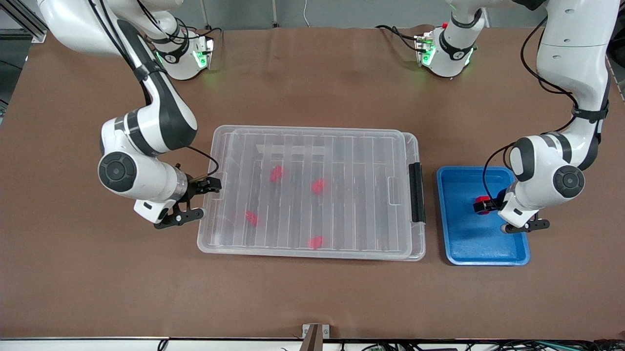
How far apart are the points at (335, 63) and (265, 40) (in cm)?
31.8
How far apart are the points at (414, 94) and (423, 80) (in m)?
0.08
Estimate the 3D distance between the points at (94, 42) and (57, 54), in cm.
106.7
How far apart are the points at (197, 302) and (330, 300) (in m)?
0.41
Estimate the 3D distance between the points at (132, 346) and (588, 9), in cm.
138.5
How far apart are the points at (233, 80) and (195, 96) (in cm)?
16.5
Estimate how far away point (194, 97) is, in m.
1.28
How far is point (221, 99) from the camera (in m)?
1.27
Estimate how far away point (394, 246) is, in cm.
87.4
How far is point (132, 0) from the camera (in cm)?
95.0
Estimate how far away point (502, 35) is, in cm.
136.2
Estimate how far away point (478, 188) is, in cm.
111.7
